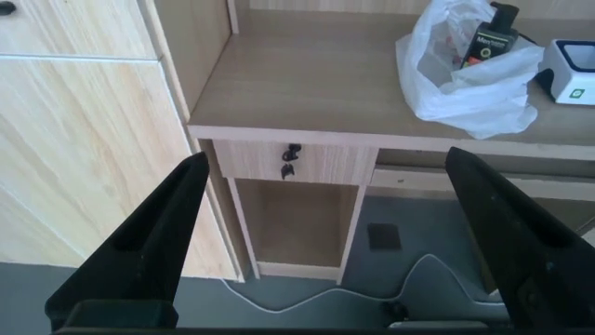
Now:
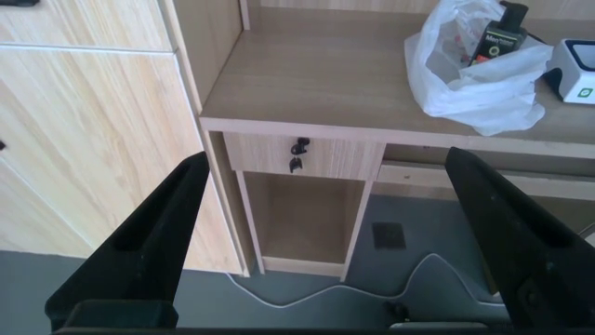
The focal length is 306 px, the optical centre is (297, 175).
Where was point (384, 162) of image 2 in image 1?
[377, 166]
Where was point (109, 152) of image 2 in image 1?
[96, 161]
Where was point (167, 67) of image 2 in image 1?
[152, 75]
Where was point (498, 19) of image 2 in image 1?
[489, 20]
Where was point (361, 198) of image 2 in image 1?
[355, 202]
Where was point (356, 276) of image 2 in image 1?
[352, 279]
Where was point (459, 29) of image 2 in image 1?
[450, 30]
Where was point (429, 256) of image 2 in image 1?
[425, 257]
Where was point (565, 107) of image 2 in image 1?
[558, 108]
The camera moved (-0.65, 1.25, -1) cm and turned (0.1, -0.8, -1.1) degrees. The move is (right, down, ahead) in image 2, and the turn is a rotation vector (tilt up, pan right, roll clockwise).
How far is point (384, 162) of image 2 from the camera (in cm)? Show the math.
Match in image 1: (377, 166)
Lens distortion: small
Corrected for the turn = (377, 166) rotated by (-0.1, 0.8, 1.1) degrees = (382, 168)
Disparity in y = 168 - 162 = 6 px, too small to triangulate
Depth by eye: about 56.7 cm
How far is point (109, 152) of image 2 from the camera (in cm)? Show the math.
Match in image 1: (96, 161)
Lens distortion: small
Corrected for the turn = (96, 161) rotated by (-0.1, 0.8, 1.1) degrees = (102, 158)
Disparity in x = 102 - 109 = -7 px, too small to triangulate
Depth by eye: about 58.9 cm
